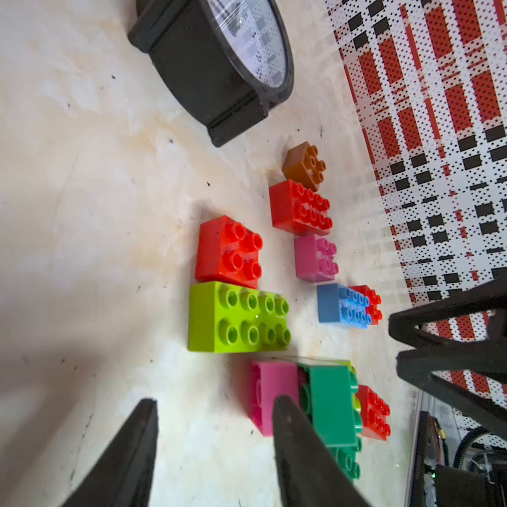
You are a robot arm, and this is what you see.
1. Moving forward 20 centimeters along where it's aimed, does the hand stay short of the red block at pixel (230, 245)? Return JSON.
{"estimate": false}
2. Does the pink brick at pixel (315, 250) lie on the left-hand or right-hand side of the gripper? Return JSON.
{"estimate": "right"}
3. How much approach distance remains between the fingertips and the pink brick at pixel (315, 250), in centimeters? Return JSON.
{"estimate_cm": 14}
